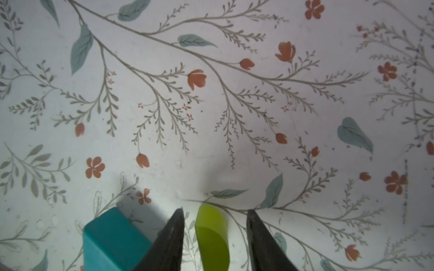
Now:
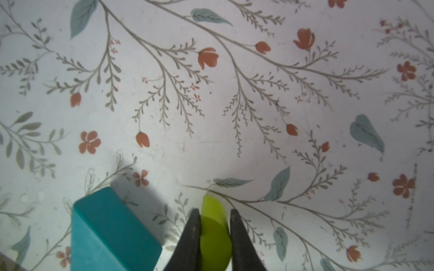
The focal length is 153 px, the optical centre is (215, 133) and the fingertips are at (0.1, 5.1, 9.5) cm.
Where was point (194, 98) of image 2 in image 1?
[187, 117]
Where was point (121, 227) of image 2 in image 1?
[128, 244]
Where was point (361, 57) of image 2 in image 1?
[342, 62]
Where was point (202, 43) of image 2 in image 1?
[190, 65]
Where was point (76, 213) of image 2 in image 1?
[86, 235]
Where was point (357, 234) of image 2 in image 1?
[354, 233]
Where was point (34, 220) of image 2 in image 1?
[50, 243]
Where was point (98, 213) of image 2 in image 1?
[106, 233]
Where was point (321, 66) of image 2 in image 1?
[304, 75]
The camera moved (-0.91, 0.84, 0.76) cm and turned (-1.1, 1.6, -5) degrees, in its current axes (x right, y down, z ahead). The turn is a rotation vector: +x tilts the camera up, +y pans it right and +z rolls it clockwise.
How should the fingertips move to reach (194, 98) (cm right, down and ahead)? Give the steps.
Match in image 1: (187, 117)
Lens distortion: small
Without the rotation = (187, 117) rotated by (1.1, -1.6, 5) degrees = (184, 111)
Disparity in y = 111 - 98 = 13 px
Pixels from centre = 111 - 133 = -22 px
Depth = (focal length * move down - pixels from centre * move ahead) / disparity = (153 * 0.84 - (-22) * 0.76) / 13 = (128.52 - (-16.72)) / 13 = 145.24 / 13 = 11.2 cm
Right of the camera ~ -1.5 cm
Down from the camera ~ -2.4 cm
From the fingertips = (right, down, depth) - fingertips = (-1.5, -2.4, 11.2) - (0.1, 5.1, 9.5) = (-1.6, -7.5, 1.7) cm
Between the fingers? no
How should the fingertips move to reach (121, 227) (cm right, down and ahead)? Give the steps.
Match in image 1: (128, 244)
Lens distortion: small
Without the rotation = (128, 244) rotated by (1.1, -1.6, 5) degrees = (114, 233)
Disparity in x = 114 - 121 = -7 px, too small to triangulate
Depth ~ 9.6 cm
Right of the camera ~ -5.9 cm
Down from the camera ~ 5.5 cm
From the fingertips = (right, down, depth) - fingertips = (-5.9, 5.5, 9.6) - (0.1, 5.1, 9.5) = (-6.0, 0.4, 0.1) cm
Between the fingers? no
